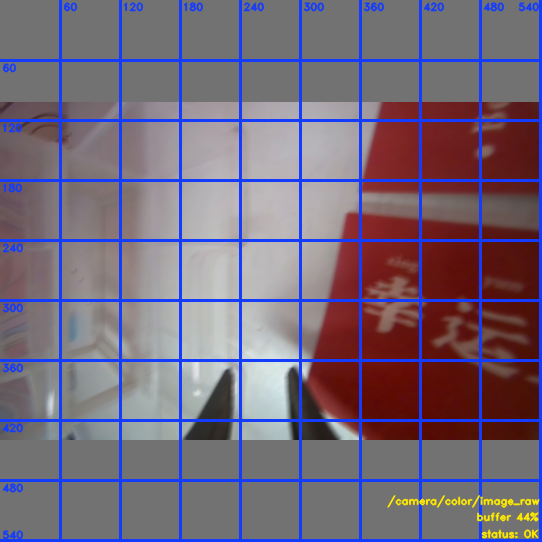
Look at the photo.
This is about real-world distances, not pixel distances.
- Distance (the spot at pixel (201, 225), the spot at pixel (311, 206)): 3.7 inches
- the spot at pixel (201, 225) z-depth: 6.1 inches
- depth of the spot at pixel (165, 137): 7.3 inches
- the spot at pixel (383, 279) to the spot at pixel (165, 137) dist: 8.6 inches
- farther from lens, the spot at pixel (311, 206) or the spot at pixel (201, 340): The spot at pixel (201, 340)
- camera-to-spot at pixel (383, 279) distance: 3.4 inches
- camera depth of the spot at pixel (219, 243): 5.7 inches
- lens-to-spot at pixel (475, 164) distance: 2.7 inches
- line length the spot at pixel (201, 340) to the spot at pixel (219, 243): 3.1 inches
